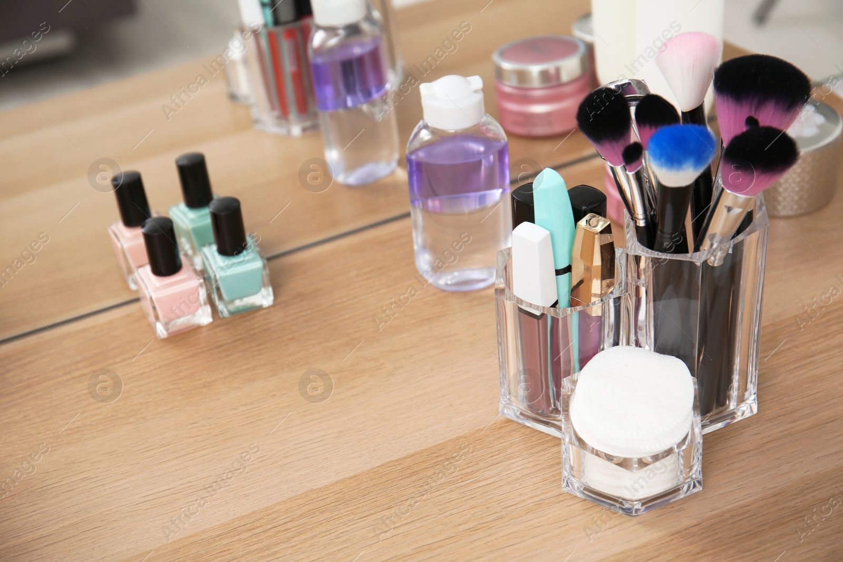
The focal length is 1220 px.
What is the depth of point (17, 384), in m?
0.70
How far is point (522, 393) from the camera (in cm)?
62.3
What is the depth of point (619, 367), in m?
0.57
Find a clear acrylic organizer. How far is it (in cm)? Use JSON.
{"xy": [703, 315], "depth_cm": 57.1}
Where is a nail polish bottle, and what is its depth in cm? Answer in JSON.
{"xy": [170, 283], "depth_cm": 71.3}
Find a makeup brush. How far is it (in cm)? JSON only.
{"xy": [690, 97], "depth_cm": 57.3}
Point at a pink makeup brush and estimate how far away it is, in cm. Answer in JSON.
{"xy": [746, 180], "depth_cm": 52.4}
